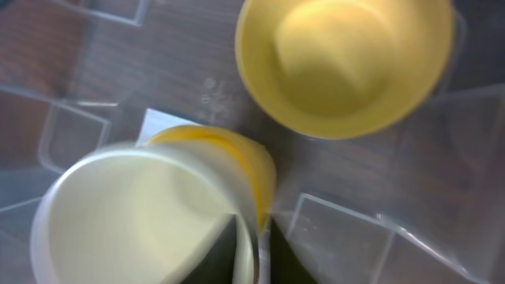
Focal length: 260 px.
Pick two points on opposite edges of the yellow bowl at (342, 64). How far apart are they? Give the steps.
Physical size ≈ 11.3 cm
Edge pixels: (239, 69), (444, 69)
Size in pixels = 444 − 239 = 205 px
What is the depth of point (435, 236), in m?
0.195
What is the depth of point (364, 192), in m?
0.207
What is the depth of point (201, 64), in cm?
24.1
